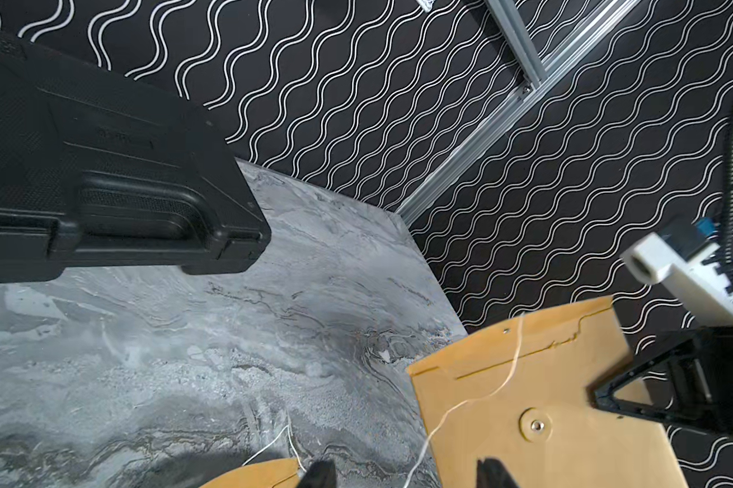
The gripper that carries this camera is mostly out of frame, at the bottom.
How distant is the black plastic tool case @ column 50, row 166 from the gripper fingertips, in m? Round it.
About 0.30m
